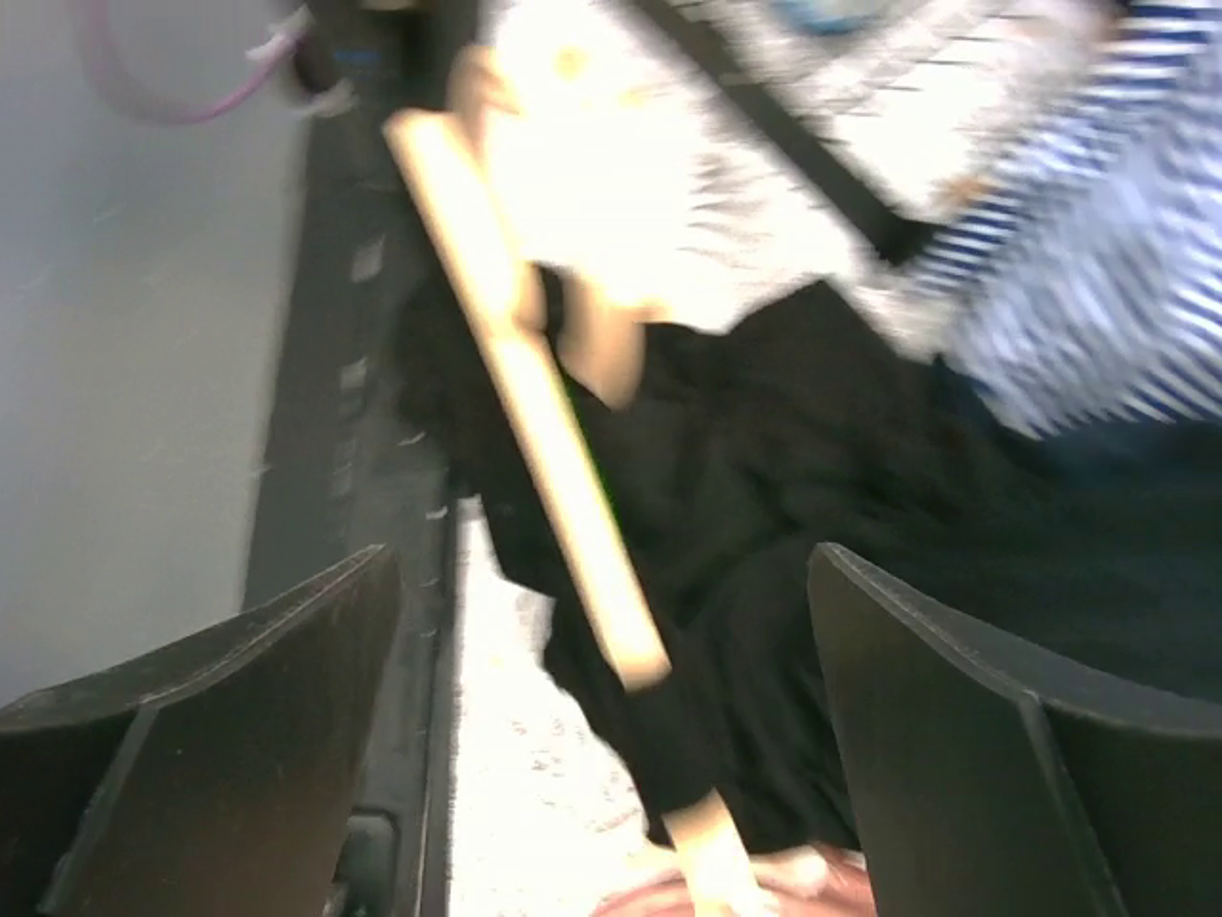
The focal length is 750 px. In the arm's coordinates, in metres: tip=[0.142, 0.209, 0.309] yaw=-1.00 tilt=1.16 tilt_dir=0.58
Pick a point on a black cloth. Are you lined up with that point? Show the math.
Black cloth: at (774, 438)
Where the gripper would land, going straight down: (609, 591)
Offset right in the image ≈ 0.093 m
Offset up in the image ≈ 0.123 m
Image right, in the arm's axes = (cos(yaw), sin(yaw)) = (cos(-1.00), sin(-1.00)) = (0.540, -0.841)
Image up, in the arm's axes = (-sin(yaw), cos(yaw)) = (0.841, 0.540)
Move = offset right × image right + offset up × image up = 0.093 × (0.540, -0.841) + 0.123 × (0.841, 0.540) = (0.154, -0.012) m
Target = tip + move = (0.142, 0.209) + (0.154, -0.012) = (0.296, 0.197) m
Length of the move = √(0.154² + (-0.012)²) = 0.154 m
Lined up (within 0.02 m)? 0.154 ≥ 0.02, so no
